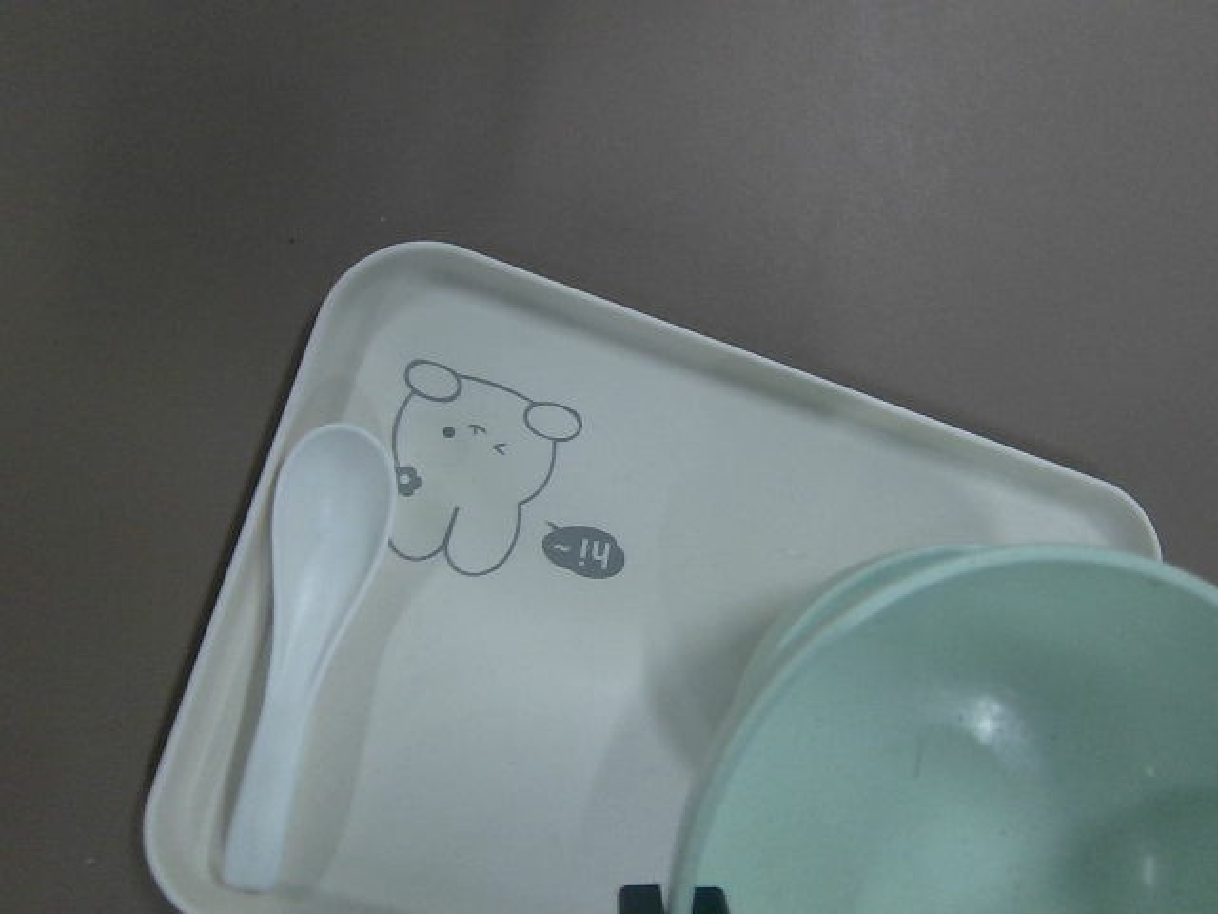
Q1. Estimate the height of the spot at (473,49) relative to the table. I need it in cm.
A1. 0.0

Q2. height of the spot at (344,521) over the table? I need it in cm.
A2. 1.6

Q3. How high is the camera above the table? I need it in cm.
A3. 29.2

